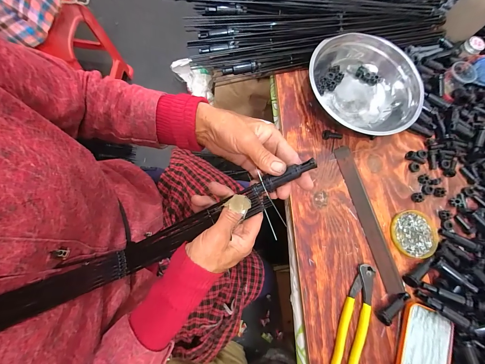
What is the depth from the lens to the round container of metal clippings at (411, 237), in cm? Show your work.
Opposite edges: (390, 234), (438, 234)
True span parallel to the image plane ≈ 8.9 cm
Span in the image = 438 - 390 = 48 px
Focal length ≈ 230 px
Depth = focal length × true span / span in the image = 230 × 8.9 / 48 = 42.6 cm
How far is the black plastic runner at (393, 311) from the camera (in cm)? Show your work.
Opposite edges: (406, 292), (383, 324)
True span parallel to the image plane ≈ 6.4 cm
Span in the image = √((406 - 383)² + (324 - 292)²) = 39 px
Depth = focal length × true span / span in the image = 230 × 6.4 / 39 = 37.7 cm
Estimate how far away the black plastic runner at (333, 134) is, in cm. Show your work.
Opposite edges: (321, 135), (342, 135)
True span parallel to the image plane ≈ 4.1 cm
Span in the image = 342 - 321 = 21 px
Depth = focal length × true span / span in the image = 230 × 4.1 / 21 = 44.9 cm
